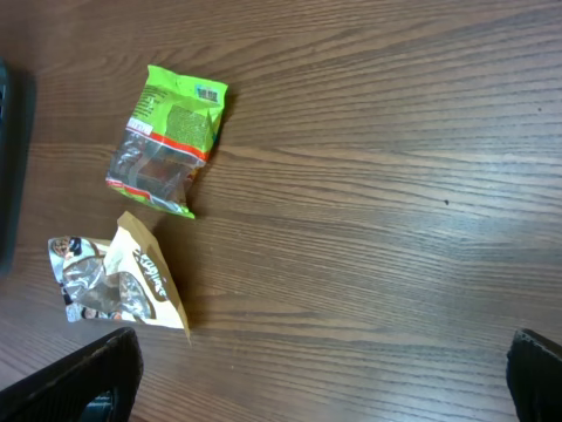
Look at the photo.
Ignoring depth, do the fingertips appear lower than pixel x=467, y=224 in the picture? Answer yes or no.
Yes.
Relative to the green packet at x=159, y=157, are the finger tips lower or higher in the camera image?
The finger tips are lower in the camera image.
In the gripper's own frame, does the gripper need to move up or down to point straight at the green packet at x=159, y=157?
In gripper coordinates, pointing straight at the green packet at x=159, y=157 requires the gripper to move down.
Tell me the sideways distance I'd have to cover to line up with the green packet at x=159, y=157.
For the green packet at x=159, y=157: 18.8 centimetres to the left.
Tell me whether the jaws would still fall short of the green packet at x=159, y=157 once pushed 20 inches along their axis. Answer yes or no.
No.
